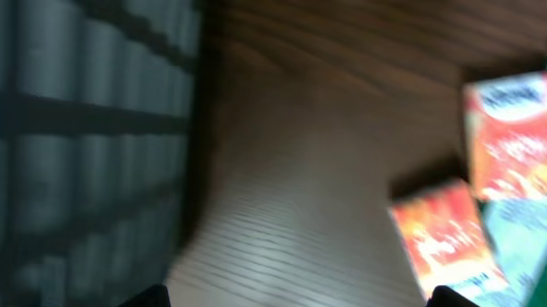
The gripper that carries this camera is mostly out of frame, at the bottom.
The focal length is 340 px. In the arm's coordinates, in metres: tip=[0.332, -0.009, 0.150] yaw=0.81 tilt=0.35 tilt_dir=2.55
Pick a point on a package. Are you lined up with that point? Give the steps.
Package: pixel (514, 103)
Spot straight below the gripper: (307, 207)
Gap right in the picture ≈ 0.128 m
Gap up in the picture ≈ 0.073 m
Picture right, in the arm's axes = (cos(yaw), sin(yaw)) = (cos(0.81), sin(0.81)) = (0.689, 0.724)
Picture up, in the arm's axes = (-sin(yaw), cos(yaw)) = (-0.724, 0.689)
Move = gap right × picture right + gap up × picture up = 0.128 × (0.689, 0.724) + 0.073 × (-0.724, 0.689) = (0.035, 0.143) m
Target = tip + move = (0.332, -0.009) + (0.035, 0.143) = (0.367, 0.134) m
Length of the move = √(0.035² + 0.143²) = 0.147 m
Lined up (within 0.02 m)? 0.147 ≥ 0.02, so no
